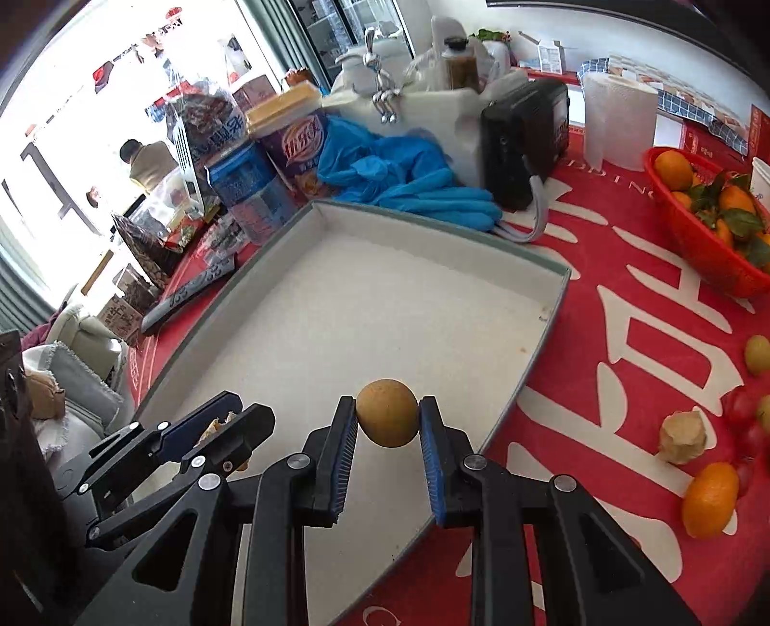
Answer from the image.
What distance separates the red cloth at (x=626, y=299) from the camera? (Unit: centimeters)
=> 13.9 centimeters
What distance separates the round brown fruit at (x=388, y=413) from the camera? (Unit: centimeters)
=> 10.6 centimeters
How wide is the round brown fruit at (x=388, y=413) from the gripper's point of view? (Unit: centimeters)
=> 2.4 centimeters
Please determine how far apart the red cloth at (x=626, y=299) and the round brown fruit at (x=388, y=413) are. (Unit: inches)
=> 6.2 inches
